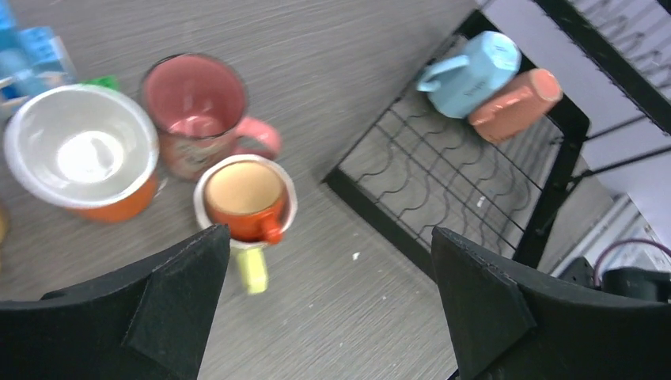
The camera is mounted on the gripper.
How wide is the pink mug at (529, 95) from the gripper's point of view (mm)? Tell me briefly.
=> Somewhere near 68 mm.
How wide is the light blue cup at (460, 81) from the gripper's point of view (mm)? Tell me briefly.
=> Somewhere near 72 mm.
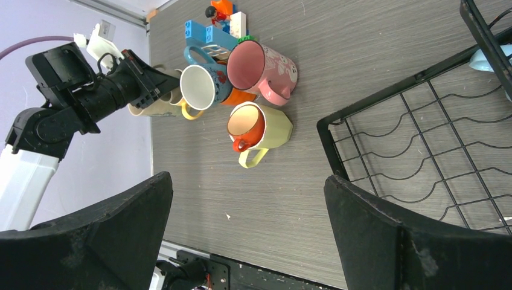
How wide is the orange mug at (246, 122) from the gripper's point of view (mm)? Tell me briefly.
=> Somewhere near 65 mm.
